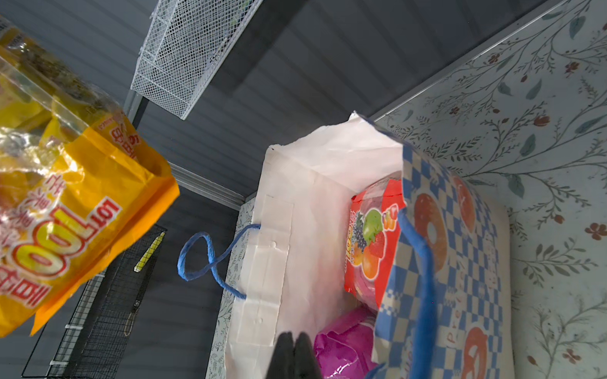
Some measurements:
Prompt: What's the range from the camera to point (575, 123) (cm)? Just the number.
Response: 33.6

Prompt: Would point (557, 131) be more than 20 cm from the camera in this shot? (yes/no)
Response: Yes.

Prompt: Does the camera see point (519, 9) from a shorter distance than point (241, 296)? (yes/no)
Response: No.

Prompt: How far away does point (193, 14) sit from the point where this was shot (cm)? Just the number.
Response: 44.0

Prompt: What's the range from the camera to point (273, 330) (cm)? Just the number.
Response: 30.4

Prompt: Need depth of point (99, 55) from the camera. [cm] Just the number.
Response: 57.7

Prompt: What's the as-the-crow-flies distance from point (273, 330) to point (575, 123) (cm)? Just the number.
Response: 44.3

